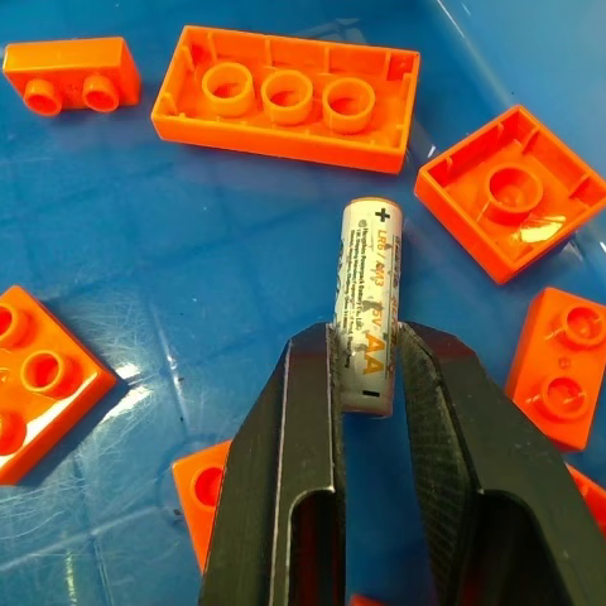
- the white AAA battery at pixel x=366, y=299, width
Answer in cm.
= 1.3
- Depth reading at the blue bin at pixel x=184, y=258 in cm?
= 12.5
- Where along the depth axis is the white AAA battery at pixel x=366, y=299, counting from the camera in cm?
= 10.4
